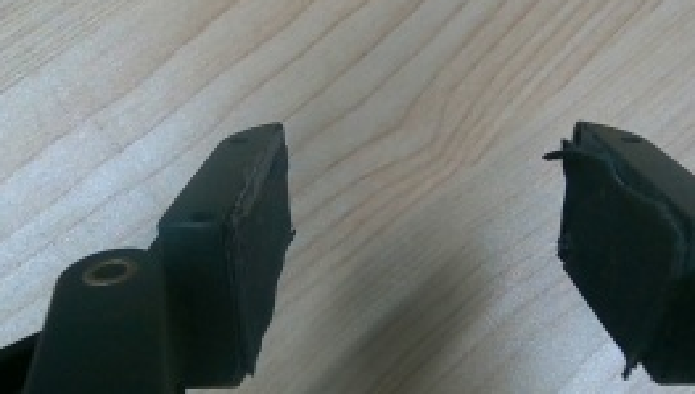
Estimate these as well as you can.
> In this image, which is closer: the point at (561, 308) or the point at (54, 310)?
The point at (54, 310)
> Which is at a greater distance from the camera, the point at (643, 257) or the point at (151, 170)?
The point at (151, 170)
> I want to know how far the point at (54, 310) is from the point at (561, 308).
Around 4.0 in
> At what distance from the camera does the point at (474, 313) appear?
Around 5.0 in
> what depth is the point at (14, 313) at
Around 5.0 in
